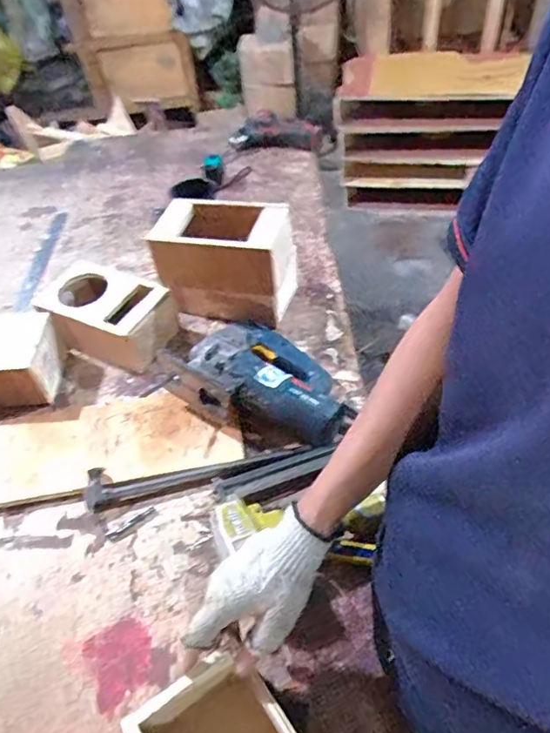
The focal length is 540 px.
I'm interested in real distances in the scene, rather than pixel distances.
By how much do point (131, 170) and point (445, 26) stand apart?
1555 millimetres

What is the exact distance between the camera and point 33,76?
7.490 feet

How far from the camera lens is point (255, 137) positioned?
120.5 cm

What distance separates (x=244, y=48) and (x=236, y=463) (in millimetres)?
1987

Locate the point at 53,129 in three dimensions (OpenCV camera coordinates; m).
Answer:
(-0.902, -0.965, 2.248)

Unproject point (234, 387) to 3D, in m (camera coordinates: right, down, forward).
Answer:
(-0.053, 0.029, 0.714)

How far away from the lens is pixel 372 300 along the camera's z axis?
1919 millimetres

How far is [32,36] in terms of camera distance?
2.125 metres

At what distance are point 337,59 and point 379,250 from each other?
864 mm

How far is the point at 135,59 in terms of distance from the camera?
208.9cm

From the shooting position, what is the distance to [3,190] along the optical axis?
1.237m

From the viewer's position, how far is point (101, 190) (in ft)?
3.929

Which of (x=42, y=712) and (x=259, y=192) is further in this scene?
(x=259, y=192)

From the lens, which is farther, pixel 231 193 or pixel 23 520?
pixel 231 193

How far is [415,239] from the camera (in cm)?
203.2

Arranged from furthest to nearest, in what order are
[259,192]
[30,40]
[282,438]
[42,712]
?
[30,40], [259,192], [282,438], [42,712]

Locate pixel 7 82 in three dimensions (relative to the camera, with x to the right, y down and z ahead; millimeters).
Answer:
(-1127, -1195, 2333)

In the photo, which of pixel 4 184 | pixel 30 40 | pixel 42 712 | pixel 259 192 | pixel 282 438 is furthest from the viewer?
pixel 30 40

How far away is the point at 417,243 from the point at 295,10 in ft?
3.056

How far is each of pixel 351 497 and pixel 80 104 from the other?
2327mm

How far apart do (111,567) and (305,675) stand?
259 millimetres

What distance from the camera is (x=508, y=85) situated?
1813 mm

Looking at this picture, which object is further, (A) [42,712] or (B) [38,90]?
(B) [38,90]
